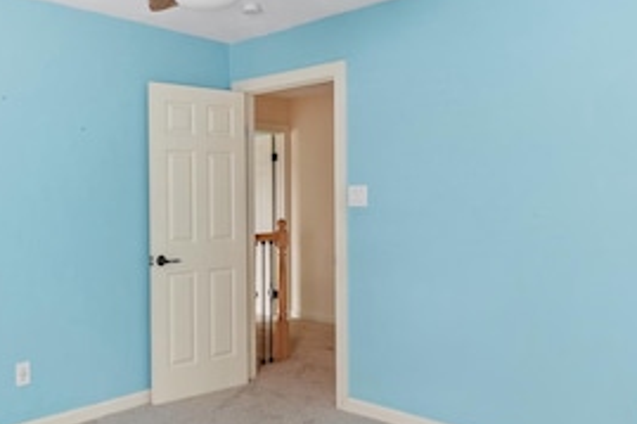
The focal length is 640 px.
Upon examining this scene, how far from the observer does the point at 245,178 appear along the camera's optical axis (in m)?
4.35

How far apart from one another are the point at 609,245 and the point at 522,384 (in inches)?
30.7

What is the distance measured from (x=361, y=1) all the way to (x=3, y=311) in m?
2.58

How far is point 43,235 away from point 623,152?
280cm

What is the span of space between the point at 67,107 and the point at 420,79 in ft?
6.38

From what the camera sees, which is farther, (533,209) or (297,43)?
(297,43)

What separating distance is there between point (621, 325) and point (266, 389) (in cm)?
211

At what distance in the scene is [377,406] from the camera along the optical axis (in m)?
3.82

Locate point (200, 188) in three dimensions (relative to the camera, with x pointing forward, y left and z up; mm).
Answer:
(4058, 792, 156)

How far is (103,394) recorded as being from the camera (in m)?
3.57

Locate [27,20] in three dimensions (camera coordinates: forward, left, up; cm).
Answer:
(315, 156, 103)

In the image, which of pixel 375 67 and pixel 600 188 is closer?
pixel 600 188

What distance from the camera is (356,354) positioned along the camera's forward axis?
3892 millimetres

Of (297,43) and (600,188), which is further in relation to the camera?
(297,43)

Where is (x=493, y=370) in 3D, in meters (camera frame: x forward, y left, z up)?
(3.42, -0.82, -0.78)

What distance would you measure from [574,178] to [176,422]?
2.37m

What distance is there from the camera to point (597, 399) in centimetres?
314

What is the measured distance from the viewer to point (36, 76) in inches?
126

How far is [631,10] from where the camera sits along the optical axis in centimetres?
299

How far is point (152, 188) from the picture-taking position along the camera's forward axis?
3.77m

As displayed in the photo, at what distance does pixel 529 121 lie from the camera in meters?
3.28
